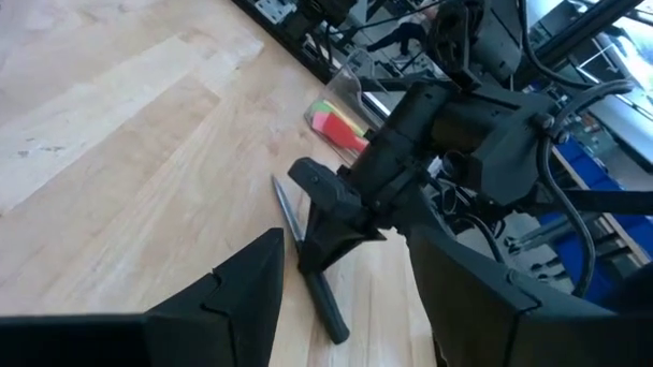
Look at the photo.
[request] After rotating the image 180 degrees, would the blade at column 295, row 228 be shown lower than the black handle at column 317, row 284?
[reply] yes
[request] If pixel rows were numbered from the bottom of the photo upward, which of the black handle or the blade would sit on a higher-numbered row?
[reply] the blade
